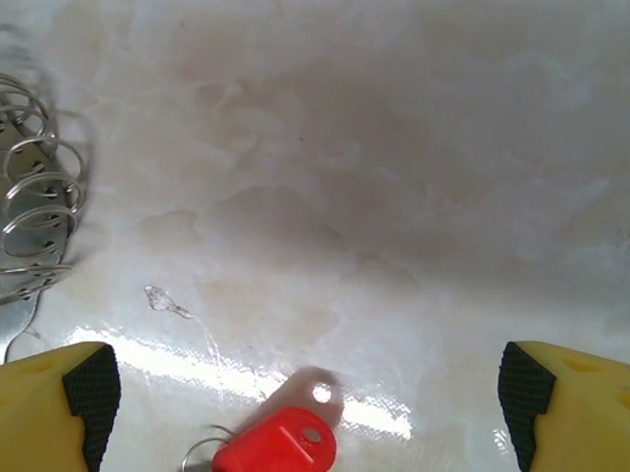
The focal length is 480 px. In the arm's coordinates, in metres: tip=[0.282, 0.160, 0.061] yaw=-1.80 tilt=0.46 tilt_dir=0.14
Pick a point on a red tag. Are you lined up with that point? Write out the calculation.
Red tag: at (291, 440)
Going straight down, the gripper lands at: (339, 296)
Gap right in the picture ≈ -0.013 m
Gap up in the picture ≈ -0.040 m
Picture right, in the arm's axes = (cos(yaw), sin(yaw)) = (cos(-1.80), sin(-1.80)) = (-0.227, -0.974)
Picture up, in the arm's axes = (-sin(yaw), cos(yaw)) = (0.974, -0.227)
Move = gap right × picture right + gap up × picture up = -0.013 × (-0.227, -0.974) + (-0.040) × (0.974, -0.227) = (-0.036, 0.022) m
Target = tip + move = (0.282, 0.160) + (-0.036, 0.022) = (0.246, 0.182) m
Distance to move = √((-0.036)² + 0.022²) = 0.042 m
Lined up (within 0.02 m)? 0.042 ≥ 0.02, so no
